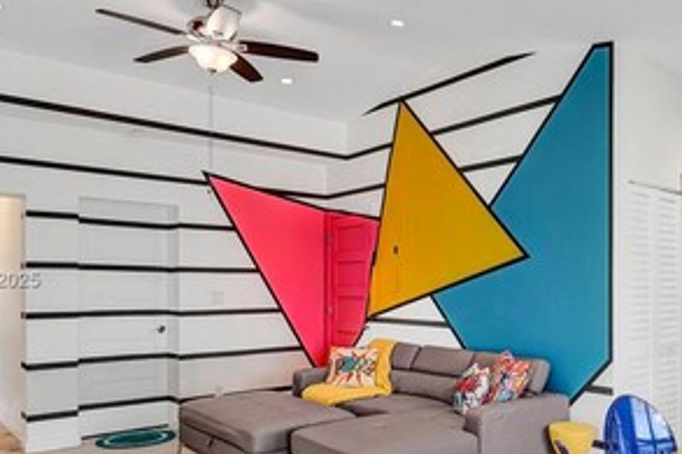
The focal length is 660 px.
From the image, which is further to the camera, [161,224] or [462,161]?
[161,224]

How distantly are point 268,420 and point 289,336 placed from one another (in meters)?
2.68

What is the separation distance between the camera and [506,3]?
3.99m

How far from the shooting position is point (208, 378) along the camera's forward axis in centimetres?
680

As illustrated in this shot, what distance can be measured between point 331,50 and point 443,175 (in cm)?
139

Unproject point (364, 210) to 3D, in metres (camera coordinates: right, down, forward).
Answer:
(0.28, -0.15, 6.89)

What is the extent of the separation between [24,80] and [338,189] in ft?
9.43

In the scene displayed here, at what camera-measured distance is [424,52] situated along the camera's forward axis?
16.7 feet

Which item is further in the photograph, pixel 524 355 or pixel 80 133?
pixel 80 133

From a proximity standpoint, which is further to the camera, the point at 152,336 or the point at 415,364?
the point at 152,336

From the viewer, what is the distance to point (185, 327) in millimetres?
6756

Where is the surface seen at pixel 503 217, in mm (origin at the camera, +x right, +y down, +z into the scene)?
(1301, -73, 5113)

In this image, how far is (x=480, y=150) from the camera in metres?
5.33

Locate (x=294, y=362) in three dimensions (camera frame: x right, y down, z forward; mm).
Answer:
(-454, 1471, 7294)

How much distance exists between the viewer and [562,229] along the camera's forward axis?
464cm

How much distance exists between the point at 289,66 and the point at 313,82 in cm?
41

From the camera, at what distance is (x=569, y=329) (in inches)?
179

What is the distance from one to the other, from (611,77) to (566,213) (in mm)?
984

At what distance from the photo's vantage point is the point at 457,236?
557cm

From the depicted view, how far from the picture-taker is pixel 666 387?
4.54 m

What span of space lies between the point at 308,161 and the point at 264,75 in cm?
150
